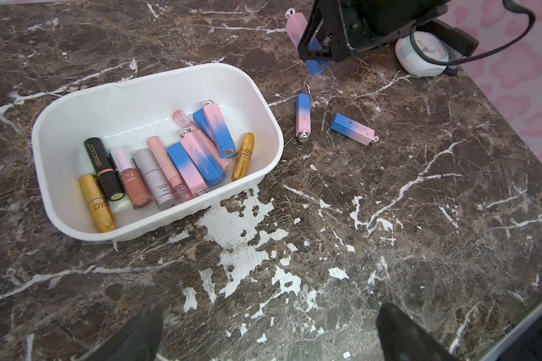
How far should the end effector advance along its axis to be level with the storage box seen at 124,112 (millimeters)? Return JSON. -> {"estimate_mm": 235}
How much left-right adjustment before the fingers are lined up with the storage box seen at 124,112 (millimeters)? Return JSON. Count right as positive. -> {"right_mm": -188}
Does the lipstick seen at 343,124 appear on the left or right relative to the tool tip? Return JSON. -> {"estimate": "right"}
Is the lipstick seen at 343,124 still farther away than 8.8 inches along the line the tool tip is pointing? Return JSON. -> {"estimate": true}
